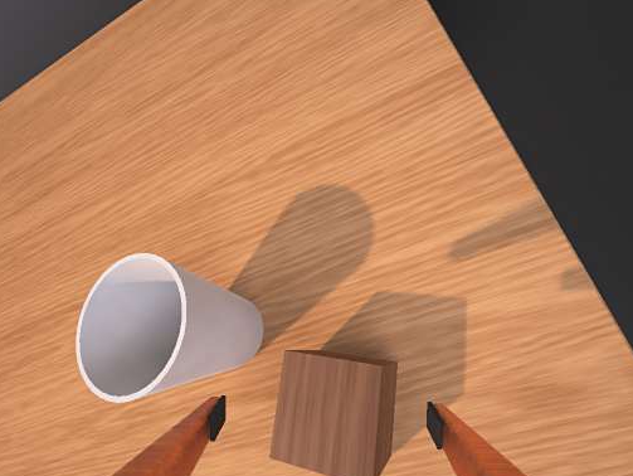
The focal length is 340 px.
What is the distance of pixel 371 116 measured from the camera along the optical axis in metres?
0.293

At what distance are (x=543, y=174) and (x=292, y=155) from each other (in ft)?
2.443

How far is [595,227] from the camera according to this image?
731mm

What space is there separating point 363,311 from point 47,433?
0.334m

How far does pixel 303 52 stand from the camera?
345 mm

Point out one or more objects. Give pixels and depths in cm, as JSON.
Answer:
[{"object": "cup", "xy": [149, 325], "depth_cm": 24.1}, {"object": "cube", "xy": [335, 414], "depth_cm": 17.7}]

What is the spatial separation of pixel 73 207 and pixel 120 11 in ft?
6.126

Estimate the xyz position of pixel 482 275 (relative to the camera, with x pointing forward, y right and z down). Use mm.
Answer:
(224, 111, 25)

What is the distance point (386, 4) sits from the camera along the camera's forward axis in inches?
12.75

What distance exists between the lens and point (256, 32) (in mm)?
380

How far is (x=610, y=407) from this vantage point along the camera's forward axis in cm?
18.1

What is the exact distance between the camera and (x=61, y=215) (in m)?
0.414

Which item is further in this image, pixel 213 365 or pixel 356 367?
pixel 213 365

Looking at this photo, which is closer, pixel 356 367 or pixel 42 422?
pixel 356 367

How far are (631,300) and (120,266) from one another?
889 millimetres

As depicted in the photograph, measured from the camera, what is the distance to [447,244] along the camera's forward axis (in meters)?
0.238

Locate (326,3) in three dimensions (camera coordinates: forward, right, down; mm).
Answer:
(353, 11, -237)
